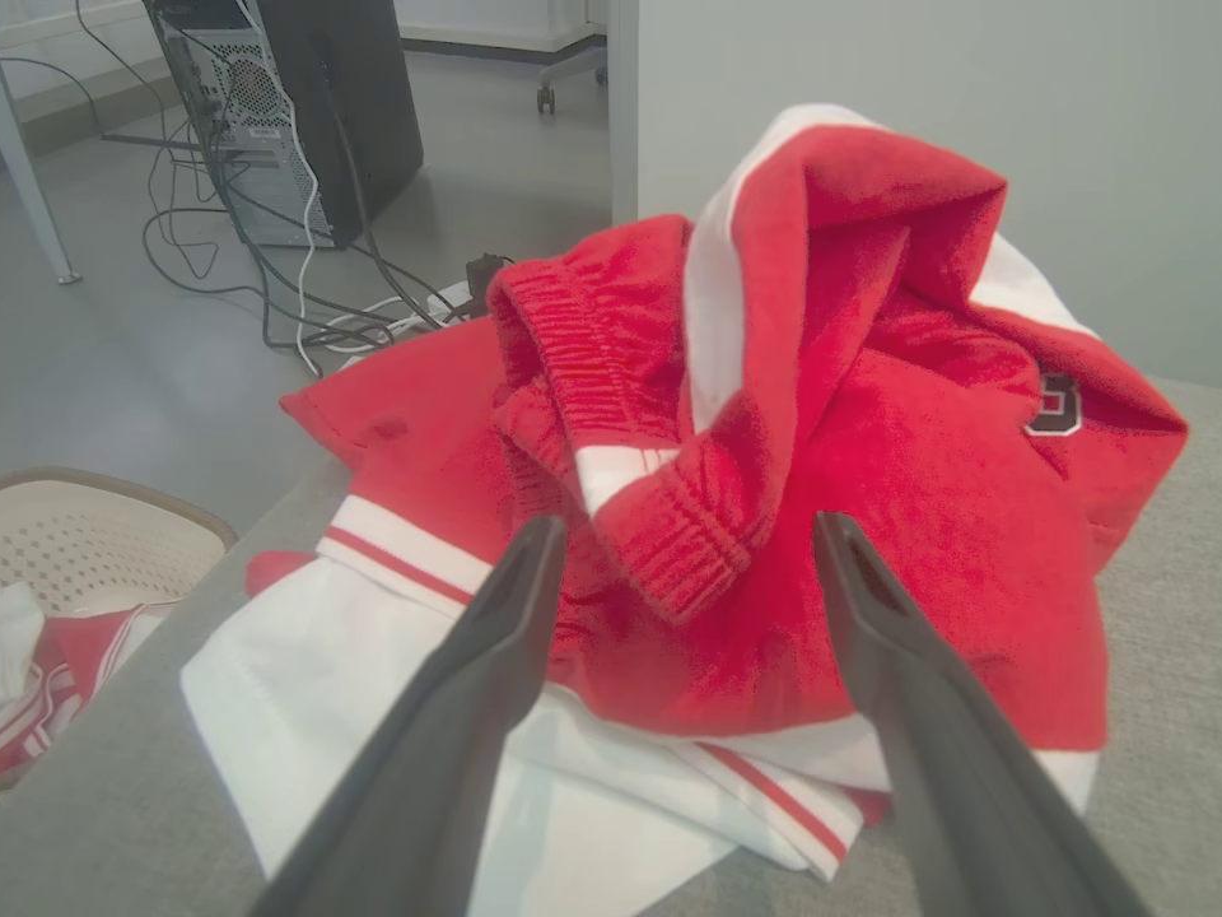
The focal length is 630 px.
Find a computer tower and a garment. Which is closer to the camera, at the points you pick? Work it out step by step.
Computer tower: at (273, 106), depth ≈ 96.9 cm
Garment: at (853, 422), depth ≈ 13.9 cm
Comparison: 13.9 < 96.9
Closer to the camera: garment
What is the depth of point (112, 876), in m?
0.148
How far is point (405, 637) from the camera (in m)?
0.168
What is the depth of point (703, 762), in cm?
15.3
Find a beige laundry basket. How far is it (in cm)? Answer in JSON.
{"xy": [64, 508], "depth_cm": 52.4}
